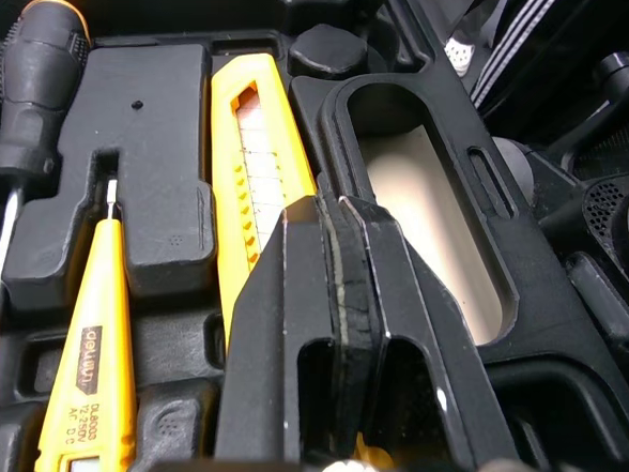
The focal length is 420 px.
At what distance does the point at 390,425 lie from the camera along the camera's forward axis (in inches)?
2.44

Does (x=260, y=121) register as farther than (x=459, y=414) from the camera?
Yes

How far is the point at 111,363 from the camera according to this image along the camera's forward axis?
0.082 m

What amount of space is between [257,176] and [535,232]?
7.2 cm

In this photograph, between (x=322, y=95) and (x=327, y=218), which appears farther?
(x=322, y=95)

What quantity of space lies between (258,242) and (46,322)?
0.053m

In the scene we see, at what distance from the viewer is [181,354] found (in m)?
0.092

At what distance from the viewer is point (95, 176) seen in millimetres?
107

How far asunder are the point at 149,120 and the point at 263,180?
4.1 centimetres

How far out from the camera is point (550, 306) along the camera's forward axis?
9.5 cm

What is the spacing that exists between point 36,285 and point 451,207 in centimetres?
10.4

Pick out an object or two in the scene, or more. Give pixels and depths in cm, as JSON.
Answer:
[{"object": "knife", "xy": [261, 171], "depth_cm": 10.7}, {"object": "yellow tester pen", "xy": [90, 376], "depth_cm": 8.0}]

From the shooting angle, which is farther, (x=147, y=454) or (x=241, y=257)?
(x=241, y=257)

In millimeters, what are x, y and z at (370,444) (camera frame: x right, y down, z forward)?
(9, 33, 65)

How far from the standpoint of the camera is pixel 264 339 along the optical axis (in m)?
0.056

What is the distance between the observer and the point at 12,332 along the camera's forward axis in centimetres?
9.4

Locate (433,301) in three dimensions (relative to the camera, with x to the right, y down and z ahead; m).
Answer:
(0.018, 0.010, 0.063)

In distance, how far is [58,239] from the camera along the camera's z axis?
0.095 m
